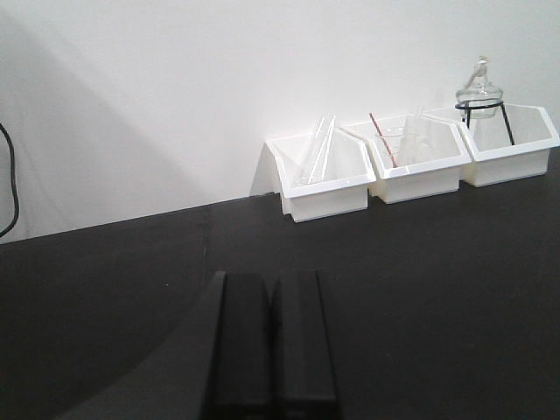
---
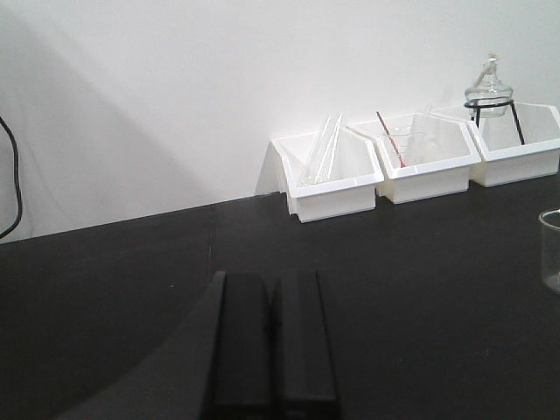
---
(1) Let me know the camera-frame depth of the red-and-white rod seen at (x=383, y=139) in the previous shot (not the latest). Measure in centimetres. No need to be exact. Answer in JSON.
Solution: {"estimate_cm": 88}
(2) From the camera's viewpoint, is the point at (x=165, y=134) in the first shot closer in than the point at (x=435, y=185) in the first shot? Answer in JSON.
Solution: {"estimate": false}
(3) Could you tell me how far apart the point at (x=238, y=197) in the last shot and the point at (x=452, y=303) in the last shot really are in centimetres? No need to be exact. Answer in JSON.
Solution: {"estimate_cm": 53}
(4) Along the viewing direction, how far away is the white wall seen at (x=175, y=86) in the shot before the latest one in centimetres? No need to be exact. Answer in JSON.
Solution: {"estimate_cm": 83}
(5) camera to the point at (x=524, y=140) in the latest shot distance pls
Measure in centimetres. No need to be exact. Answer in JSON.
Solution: {"estimate_cm": 77}
